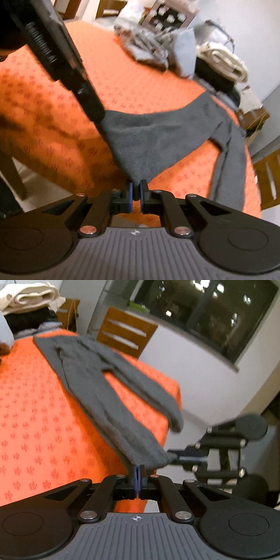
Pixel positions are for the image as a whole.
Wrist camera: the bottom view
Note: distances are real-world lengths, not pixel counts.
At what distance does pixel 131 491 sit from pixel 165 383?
0.458m

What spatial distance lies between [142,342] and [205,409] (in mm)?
1231

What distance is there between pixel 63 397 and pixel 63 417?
55 millimetres

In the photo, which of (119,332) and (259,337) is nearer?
(119,332)

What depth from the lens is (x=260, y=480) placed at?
0.469 feet

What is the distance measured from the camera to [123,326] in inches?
43.10

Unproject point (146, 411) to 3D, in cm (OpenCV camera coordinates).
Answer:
(1.4, -1.9, 35.1)

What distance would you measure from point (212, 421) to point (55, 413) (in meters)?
2.036

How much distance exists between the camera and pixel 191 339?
1.538 metres

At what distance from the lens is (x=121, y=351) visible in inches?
45.10

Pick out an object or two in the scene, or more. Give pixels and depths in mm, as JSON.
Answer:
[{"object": "wooden chair", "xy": [126, 336], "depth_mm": 1092}, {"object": "orange flower-patterned tablecloth", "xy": [9, 417], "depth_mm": 190}]

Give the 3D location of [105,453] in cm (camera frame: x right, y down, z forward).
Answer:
(-5.0, 4.7, 22.8)

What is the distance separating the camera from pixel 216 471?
7.08 inches

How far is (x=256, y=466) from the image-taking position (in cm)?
15.5

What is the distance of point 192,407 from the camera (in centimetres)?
194.3

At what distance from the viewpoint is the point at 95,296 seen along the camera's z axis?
1.012 meters

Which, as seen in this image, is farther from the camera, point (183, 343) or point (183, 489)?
point (183, 343)

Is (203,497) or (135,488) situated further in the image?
(135,488)
